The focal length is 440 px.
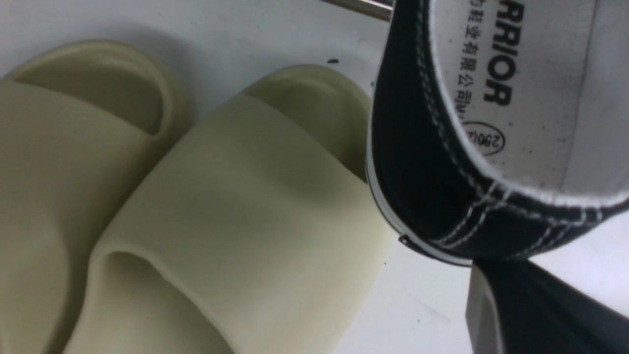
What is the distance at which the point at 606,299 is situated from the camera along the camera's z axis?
0.22 m

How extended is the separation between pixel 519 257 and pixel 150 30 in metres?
0.24

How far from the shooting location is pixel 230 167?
0.17 meters

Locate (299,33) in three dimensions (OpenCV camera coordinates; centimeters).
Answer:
(-0.9, -8.4, 25.1)

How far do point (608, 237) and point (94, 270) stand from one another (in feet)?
0.78

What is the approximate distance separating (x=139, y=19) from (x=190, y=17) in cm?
3.1

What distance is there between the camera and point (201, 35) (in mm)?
256

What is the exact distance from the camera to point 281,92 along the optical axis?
0.728 feet

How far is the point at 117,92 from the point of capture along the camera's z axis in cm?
23.8

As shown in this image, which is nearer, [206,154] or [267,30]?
[206,154]

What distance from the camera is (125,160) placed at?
0.21 m

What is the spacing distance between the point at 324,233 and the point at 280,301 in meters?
0.03

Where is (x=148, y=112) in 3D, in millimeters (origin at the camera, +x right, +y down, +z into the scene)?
(-87, -36, 234)

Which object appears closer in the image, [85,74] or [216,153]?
[216,153]

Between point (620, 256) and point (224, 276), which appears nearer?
point (224, 276)

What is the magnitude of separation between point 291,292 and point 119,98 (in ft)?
0.47

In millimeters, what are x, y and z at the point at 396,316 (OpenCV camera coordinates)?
(41, 68, 226)

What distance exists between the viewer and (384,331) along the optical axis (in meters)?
0.23

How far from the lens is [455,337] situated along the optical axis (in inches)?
8.77

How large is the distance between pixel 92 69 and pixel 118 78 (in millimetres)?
16

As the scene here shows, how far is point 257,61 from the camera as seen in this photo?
25.2 cm
